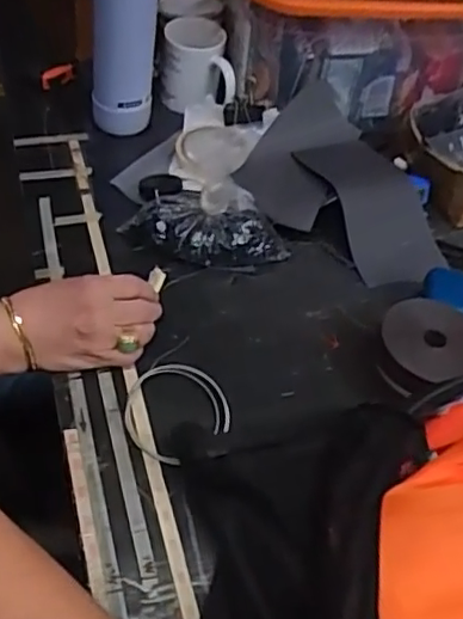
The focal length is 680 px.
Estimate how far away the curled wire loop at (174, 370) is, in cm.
61.3
